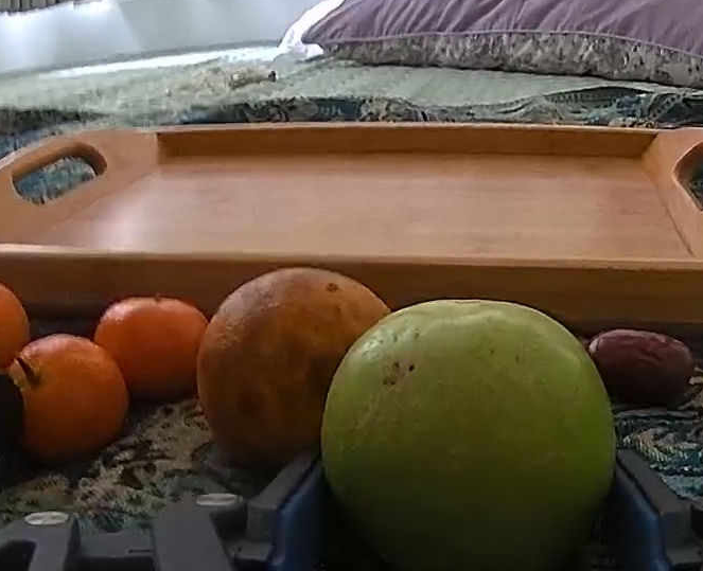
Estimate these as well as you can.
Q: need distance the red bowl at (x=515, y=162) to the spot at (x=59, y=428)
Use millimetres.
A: Red bowl not found.
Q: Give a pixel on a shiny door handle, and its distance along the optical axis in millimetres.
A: No shiny door handle in this image.
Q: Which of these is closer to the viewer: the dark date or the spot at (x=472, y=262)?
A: The dark date.
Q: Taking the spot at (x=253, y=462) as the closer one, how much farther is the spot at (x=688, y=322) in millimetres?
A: 57 mm.
